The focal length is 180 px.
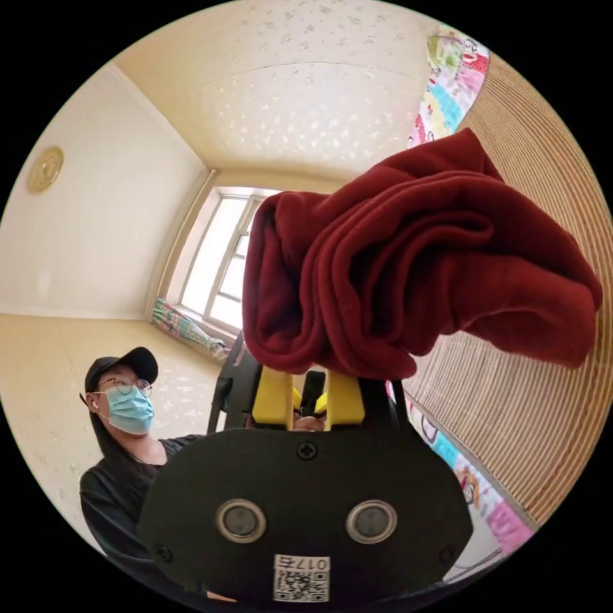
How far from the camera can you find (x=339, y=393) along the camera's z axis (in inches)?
2.66

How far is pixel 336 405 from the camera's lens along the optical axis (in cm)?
6.3

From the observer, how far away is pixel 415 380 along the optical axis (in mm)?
412

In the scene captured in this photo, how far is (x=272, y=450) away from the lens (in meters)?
0.043

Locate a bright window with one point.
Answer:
(223,269)

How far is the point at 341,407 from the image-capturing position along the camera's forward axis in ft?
0.204

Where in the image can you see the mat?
[530, 416]

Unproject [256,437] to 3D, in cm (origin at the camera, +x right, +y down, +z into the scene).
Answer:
(-1.6, 3.9, 4.6)

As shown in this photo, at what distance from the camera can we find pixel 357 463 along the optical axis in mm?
40

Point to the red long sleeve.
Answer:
(409, 255)

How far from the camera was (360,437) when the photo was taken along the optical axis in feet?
0.152

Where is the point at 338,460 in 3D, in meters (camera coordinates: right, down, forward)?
(0.009, 0.043, 0.041)
